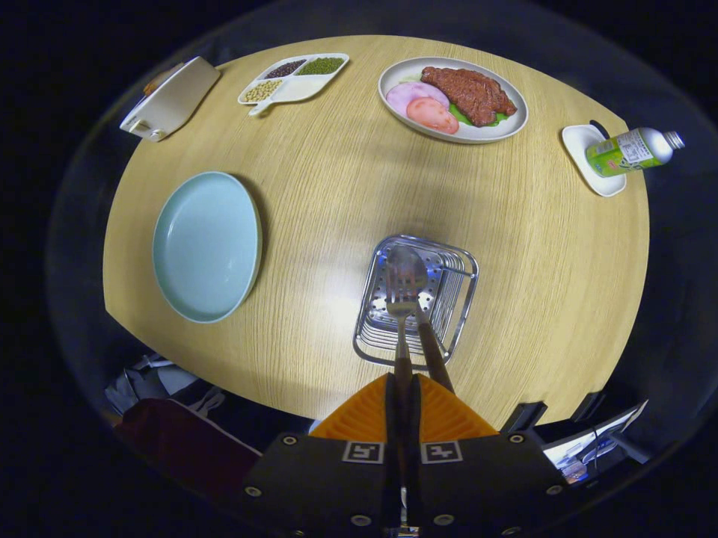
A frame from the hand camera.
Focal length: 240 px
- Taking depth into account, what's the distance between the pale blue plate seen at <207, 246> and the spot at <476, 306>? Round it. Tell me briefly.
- About 0.35 m.
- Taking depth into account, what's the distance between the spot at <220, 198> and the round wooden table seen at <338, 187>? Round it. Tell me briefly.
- About 0.16 m.
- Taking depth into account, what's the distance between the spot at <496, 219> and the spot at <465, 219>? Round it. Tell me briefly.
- About 0.04 m.
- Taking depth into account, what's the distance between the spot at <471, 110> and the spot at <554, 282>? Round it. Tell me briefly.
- About 0.27 m.
